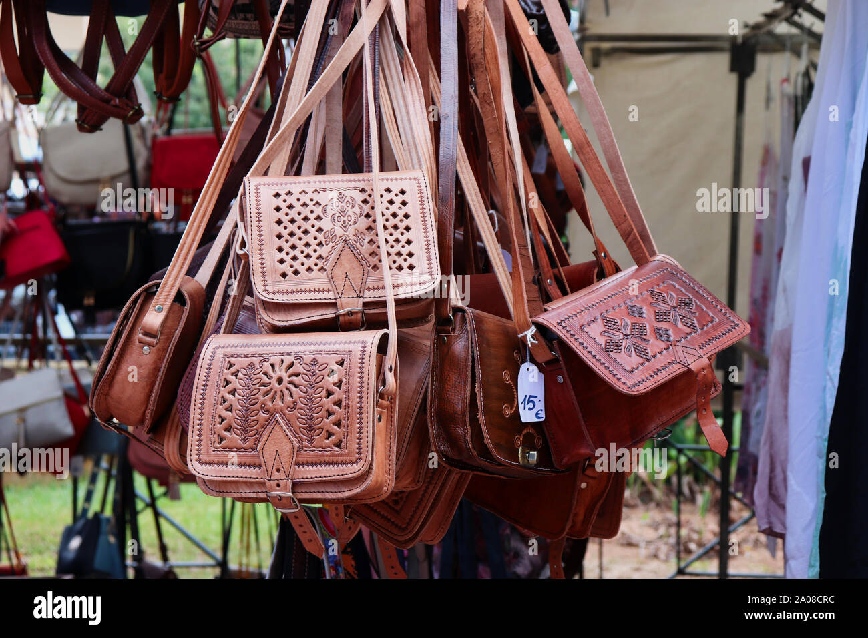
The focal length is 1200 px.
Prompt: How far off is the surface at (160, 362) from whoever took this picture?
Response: Looks like 155 cm.

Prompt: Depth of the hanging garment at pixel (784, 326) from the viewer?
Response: The depth is 210 cm.

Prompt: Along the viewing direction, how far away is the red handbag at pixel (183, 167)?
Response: Approximately 246 cm.

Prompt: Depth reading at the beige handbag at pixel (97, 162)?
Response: The camera is 249 cm from the beige handbag at pixel (97, 162).

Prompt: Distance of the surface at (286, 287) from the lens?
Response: Close to 150 cm.

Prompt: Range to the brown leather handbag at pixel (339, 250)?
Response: Looks like 151 cm.

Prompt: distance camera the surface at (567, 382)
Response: Depth: 153 cm.

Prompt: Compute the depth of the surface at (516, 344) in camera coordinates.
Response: I'd say 155 cm.

